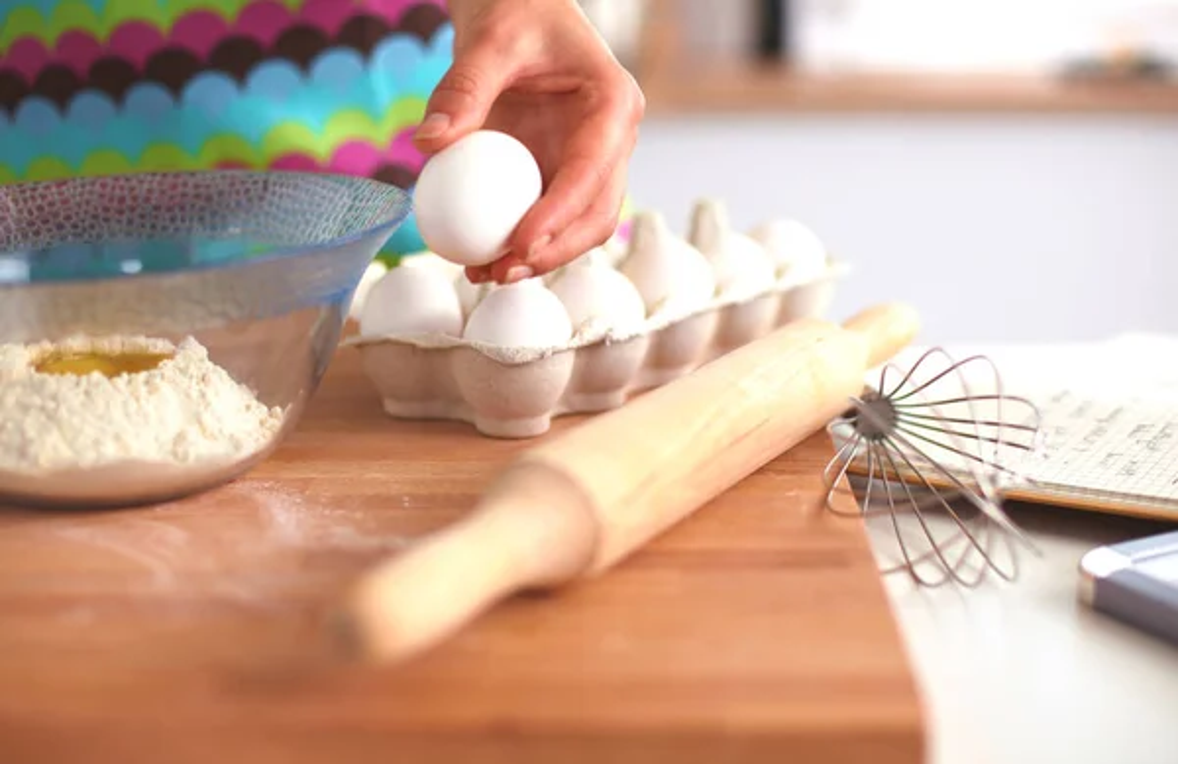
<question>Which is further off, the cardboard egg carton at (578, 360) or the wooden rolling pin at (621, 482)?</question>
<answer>The cardboard egg carton.</answer>
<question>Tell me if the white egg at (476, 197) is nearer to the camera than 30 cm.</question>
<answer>No.</answer>
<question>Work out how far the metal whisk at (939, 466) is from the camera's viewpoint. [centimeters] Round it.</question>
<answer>77 cm.</answer>
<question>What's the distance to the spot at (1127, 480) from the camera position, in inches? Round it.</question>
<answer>31 in.</answer>
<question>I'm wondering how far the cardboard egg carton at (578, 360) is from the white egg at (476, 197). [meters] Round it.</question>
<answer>0.10 m.</answer>
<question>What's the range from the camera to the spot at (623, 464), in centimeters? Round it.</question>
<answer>70 cm.</answer>
